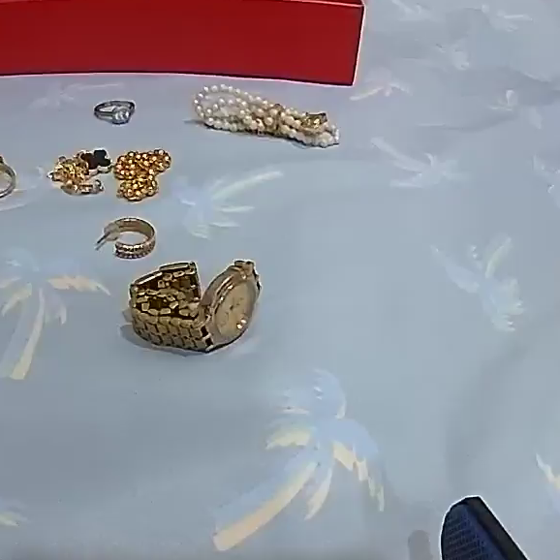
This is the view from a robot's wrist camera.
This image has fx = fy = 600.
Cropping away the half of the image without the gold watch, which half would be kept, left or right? Left.
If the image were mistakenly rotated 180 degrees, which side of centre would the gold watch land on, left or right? Right.
